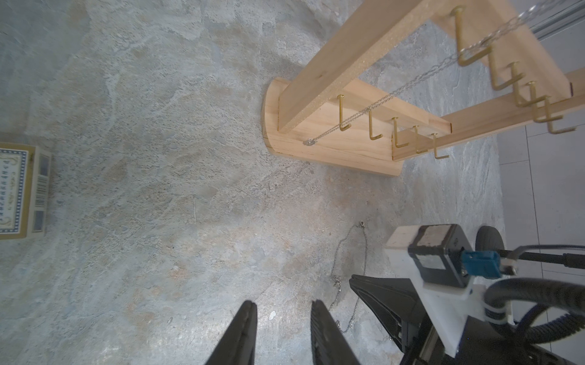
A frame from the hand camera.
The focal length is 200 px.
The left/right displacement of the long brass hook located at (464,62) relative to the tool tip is 9.1 cm to the right.
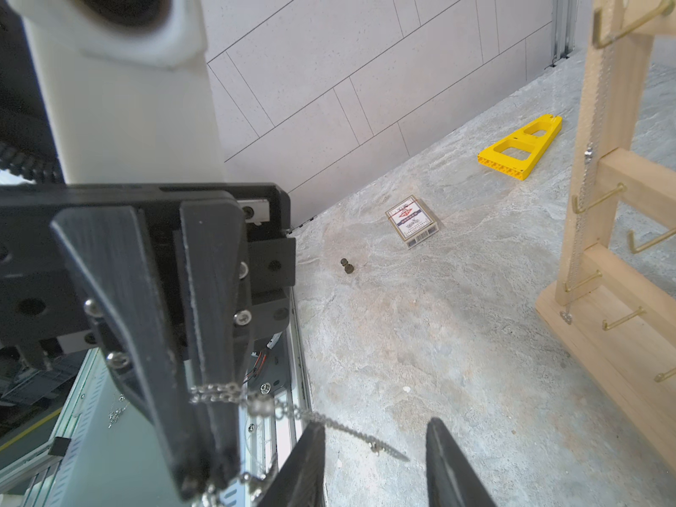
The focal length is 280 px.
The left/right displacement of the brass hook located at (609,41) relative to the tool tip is 9.9 cm to the right.
